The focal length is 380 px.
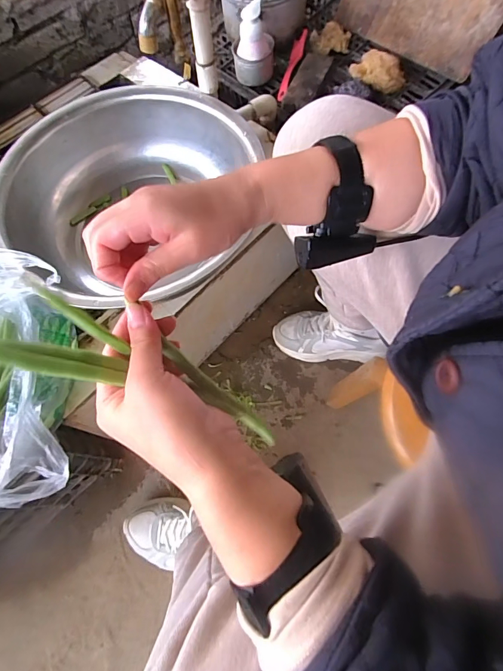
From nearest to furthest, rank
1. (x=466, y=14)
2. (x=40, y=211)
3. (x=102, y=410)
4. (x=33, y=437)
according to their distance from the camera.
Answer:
1. (x=102, y=410)
2. (x=33, y=437)
3. (x=40, y=211)
4. (x=466, y=14)

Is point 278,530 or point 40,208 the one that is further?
point 40,208

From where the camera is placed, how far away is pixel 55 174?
1.843 feet

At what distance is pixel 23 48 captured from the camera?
28.28 inches

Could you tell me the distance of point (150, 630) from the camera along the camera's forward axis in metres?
0.65

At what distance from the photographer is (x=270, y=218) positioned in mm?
285

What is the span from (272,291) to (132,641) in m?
0.67

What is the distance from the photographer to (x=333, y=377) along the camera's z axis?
2.595 feet

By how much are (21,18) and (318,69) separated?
1.945 feet

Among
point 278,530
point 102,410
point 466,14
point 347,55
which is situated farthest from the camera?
point 347,55

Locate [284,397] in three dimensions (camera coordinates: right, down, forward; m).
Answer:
(0.063, 0.120, 0.777)

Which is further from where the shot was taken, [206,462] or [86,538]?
[86,538]

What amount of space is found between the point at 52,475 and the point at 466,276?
426 mm

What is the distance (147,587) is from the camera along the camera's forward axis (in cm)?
67.4

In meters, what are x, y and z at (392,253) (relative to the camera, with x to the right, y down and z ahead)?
(0.137, -0.083, 0.371)

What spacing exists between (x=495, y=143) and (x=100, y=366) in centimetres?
29.1

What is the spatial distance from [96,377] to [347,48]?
2.739 ft

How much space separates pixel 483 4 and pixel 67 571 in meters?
1.18

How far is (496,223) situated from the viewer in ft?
0.64

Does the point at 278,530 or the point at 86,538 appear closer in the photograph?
the point at 278,530

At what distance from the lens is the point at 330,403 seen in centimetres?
74.8

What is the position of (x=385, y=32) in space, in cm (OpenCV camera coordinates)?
(25.7, -58.7, 69.4)

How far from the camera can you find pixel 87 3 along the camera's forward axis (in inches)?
29.44
